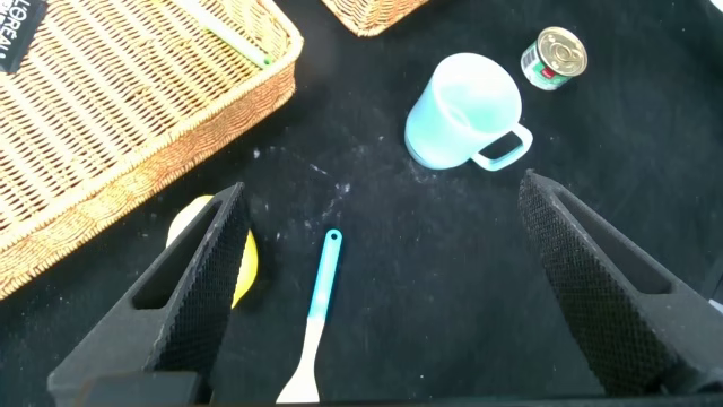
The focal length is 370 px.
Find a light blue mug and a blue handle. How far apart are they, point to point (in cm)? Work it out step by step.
Light blue mug: pixel (441, 126), depth: about 30.5 cm
Blue handle: pixel (332, 242), depth: about 31.8 cm
Difference in the image plane: about 13.4 cm
Depth difference = 31.8 - 30.5 = 1.3 cm
Straight-line distance = sqrt(difference in the image plane^2 + depth difference^2) = sqrt(13.4^2 + 1.3^2) = 13.5 cm
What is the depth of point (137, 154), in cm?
25.3
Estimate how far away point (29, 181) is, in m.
0.29
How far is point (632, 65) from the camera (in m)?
0.49
